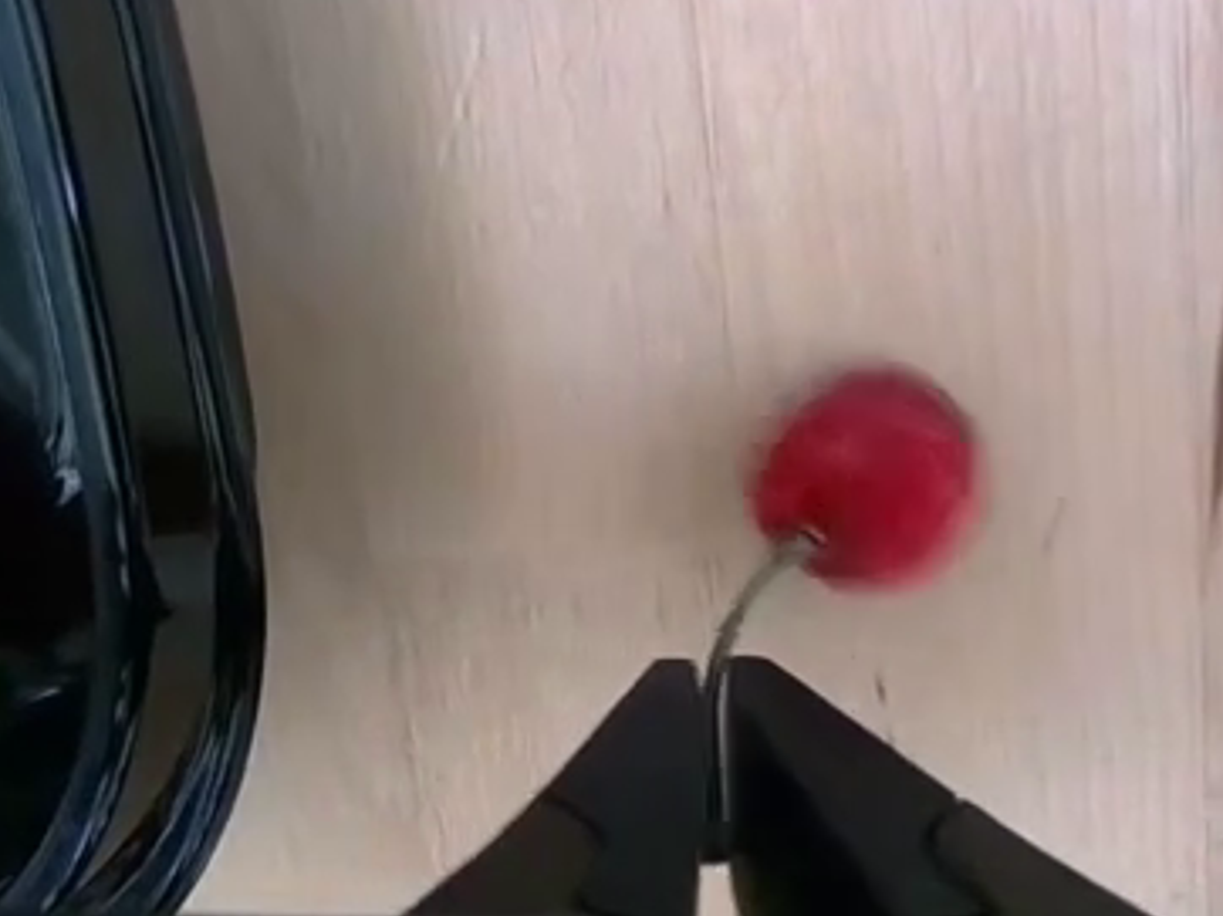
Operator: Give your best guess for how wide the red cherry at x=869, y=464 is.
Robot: It's about 2.2 cm across.
